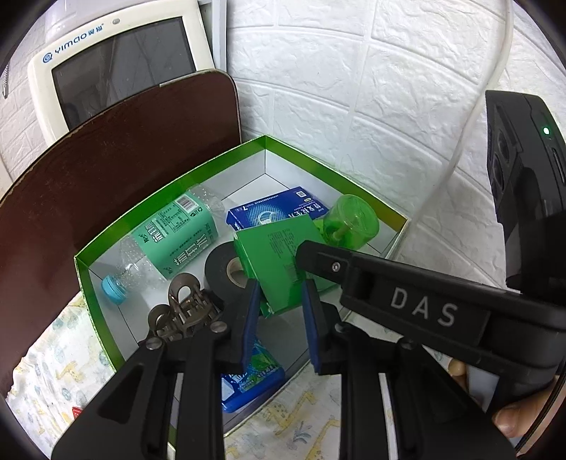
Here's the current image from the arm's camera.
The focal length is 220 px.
### For the log: distance between point <278, 308> and point <215, 301> (mm)? Leave out the unit.
69

### Let me know the depth of point <262, 359>. In mm, please. Leave out the unit.
124

### Figure out the depth difference between point <241, 67> and the closer point <180, 92>
In mm, please. Leave out the unit.
50

### Could you work out the distance between point <262, 386> and point <278, 295> (mm)? Leave out the unit.
65

### I need to know which is nearer the camera, point <278, 308> or point <215, 301>.
point <278, 308>

### Give me the depth of point <262, 386>. In mm, please. Leave out the unit.
113

### distance point <180, 92> and point <262, 359>
In mm, please. Leave out the unit.
238

